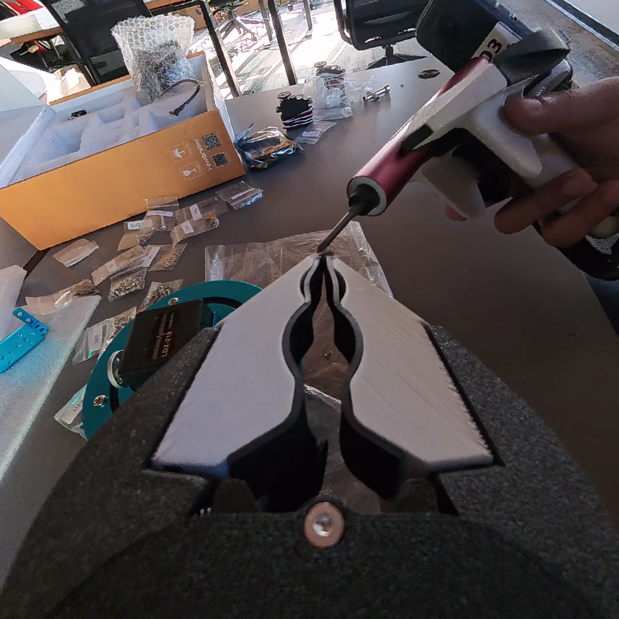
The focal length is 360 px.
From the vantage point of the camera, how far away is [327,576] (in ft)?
0.158

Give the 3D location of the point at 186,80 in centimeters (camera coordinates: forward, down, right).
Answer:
(55.0, -35.5, -18.8)

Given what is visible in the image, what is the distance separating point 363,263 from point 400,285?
40mm

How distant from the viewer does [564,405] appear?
0.695ft

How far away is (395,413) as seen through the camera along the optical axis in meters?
0.073

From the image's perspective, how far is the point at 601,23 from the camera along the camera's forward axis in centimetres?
205.7

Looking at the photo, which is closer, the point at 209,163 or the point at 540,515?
the point at 540,515

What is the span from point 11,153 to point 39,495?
18.26 inches

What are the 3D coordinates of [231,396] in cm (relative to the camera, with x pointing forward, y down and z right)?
(7.8, 1.8, -1.6)

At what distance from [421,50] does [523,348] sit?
3.170m

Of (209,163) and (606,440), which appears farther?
(209,163)

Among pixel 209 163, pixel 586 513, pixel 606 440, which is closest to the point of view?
pixel 586 513

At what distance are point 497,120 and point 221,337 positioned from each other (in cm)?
17.4

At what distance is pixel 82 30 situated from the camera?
1849 millimetres

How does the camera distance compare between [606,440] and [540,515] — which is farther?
[606,440]

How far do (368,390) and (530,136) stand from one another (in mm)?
205

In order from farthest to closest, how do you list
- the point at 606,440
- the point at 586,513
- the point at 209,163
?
the point at 209,163 → the point at 606,440 → the point at 586,513

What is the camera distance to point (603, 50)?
6.391ft

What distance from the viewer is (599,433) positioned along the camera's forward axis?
0.198 m

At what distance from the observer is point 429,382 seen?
79mm

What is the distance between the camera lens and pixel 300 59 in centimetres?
316.0

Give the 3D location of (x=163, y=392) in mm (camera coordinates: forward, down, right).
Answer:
(80, 17, -31)

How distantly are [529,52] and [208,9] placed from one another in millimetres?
2793
